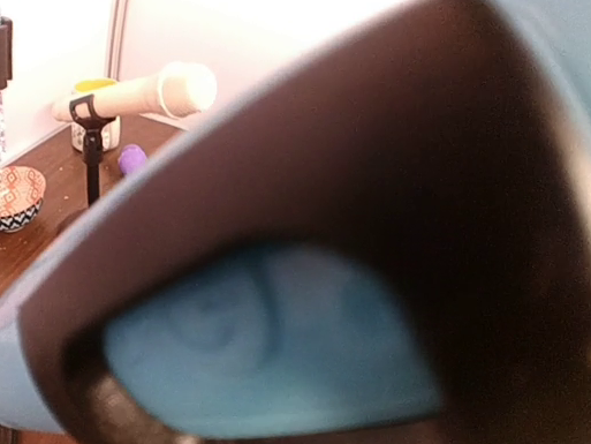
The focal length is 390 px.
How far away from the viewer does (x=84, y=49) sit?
26.88 inches

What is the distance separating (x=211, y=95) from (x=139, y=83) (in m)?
0.069

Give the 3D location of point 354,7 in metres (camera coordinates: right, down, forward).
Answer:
(0.108, -0.408, 0.657)

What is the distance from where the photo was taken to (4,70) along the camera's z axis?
173 millimetres

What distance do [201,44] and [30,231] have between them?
51.6 centimetres

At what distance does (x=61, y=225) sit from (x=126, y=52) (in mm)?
513

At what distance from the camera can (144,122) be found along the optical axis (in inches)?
30.63

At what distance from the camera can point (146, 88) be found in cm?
30.5

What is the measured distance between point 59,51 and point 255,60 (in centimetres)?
39.8

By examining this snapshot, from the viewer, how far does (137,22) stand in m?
0.749

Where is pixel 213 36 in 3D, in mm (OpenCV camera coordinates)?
(-171, -390, 742)

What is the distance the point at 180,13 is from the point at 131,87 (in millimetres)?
528

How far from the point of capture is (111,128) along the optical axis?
0.626 m

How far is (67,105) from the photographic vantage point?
0.368 meters

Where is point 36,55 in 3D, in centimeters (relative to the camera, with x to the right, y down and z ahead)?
(-46.9, -31.1, 55.9)

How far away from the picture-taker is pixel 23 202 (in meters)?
0.479

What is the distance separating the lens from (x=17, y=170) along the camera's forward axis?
1.543 feet

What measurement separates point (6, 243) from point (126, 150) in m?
0.249
